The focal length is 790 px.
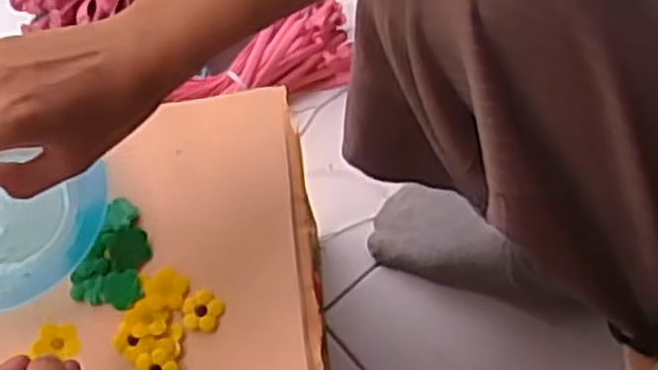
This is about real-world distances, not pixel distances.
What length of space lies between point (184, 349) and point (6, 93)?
173 millimetres

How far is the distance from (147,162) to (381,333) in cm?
28.5

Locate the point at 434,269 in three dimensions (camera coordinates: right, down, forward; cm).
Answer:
(9.1, 7.3, 67.7)

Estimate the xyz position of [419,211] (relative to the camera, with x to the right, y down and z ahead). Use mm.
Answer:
(80, 23, 696)

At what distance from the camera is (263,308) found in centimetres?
44.9

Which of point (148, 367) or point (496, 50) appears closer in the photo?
point (496, 50)

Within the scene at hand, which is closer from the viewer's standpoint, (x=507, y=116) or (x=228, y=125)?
(x=507, y=116)

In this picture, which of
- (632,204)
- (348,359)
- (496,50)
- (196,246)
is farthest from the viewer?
(348,359)

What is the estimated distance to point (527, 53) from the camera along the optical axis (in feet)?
1.18

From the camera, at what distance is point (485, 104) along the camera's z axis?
370mm

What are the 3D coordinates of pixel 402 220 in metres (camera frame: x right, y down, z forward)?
(0.065, 0.031, 0.697)

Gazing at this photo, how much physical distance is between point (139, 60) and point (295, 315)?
167 millimetres

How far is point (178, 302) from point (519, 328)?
0.33 metres

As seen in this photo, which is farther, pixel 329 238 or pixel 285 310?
pixel 329 238

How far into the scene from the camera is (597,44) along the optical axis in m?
0.36

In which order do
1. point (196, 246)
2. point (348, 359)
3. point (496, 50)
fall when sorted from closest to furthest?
1. point (496, 50)
2. point (196, 246)
3. point (348, 359)

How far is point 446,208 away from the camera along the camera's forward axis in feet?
2.26

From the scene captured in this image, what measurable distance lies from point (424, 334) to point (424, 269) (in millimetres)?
56

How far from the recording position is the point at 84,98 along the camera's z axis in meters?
0.36

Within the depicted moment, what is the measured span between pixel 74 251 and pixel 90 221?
0.02 meters

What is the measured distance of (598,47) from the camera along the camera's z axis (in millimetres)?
359

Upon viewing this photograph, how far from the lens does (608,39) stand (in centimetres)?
36.3

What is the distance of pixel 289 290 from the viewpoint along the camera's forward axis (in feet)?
1.48
